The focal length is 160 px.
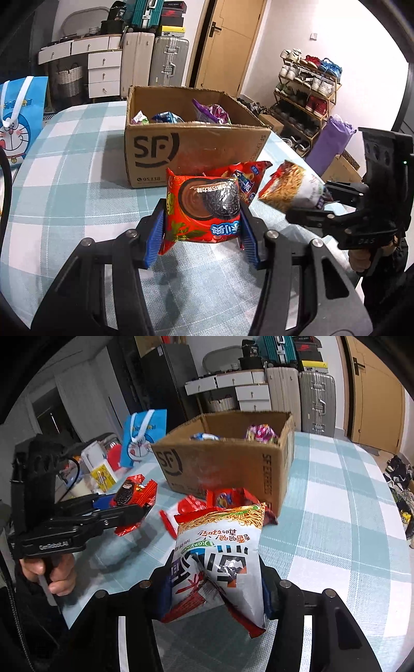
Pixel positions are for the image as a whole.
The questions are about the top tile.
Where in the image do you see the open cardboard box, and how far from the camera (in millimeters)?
(191, 153), 207 millimeters

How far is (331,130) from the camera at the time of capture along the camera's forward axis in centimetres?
110.2

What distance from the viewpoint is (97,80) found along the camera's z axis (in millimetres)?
1228

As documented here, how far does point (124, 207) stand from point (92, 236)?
0.063 m

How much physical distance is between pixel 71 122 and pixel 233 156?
16.65 inches

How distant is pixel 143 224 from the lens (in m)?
0.082

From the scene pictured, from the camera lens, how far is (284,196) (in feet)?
0.486

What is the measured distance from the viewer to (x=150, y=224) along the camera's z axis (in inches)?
3.24

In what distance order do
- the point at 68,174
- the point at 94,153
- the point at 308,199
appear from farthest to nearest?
the point at 94,153 → the point at 68,174 → the point at 308,199

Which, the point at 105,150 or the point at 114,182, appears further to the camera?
the point at 105,150

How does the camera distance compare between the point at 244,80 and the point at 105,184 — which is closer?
the point at 105,184

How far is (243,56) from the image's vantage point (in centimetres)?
214.4

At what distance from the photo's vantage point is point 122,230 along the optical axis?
168 millimetres

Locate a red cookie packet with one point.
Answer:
(203, 208)

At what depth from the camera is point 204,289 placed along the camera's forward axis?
134 mm

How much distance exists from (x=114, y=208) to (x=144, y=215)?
4.5 centimetres

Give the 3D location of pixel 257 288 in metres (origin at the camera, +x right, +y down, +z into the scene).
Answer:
(0.067, 0.154, 0.139)

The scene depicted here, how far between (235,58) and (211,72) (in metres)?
0.510

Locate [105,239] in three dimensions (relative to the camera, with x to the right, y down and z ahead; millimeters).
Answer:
(-118, 95, 150)

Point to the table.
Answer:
(65, 181)
